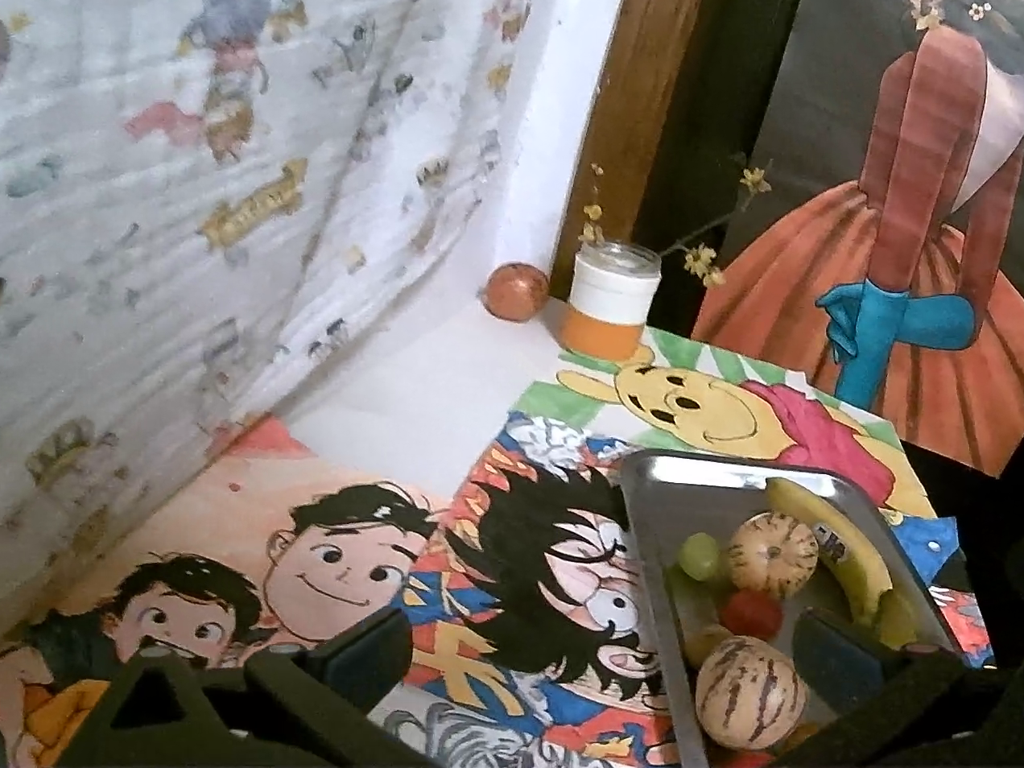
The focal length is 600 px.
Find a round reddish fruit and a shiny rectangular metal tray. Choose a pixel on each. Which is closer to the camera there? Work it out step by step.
Round reddish fruit: pixel (518, 291), depth ≈ 58.4 cm
Shiny rectangular metal tray: pixel (662, 555), depth ≈ 36.0 cm
Depths: 36.0 < 58.4
Closer: shiny rectangular metal tray
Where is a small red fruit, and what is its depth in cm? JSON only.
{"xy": [750, 613], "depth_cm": 30.5}
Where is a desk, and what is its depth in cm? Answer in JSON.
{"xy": [404, 386], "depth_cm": 44.4}
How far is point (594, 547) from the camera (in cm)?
34.7
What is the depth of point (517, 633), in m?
0.28
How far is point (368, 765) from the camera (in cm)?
6.2
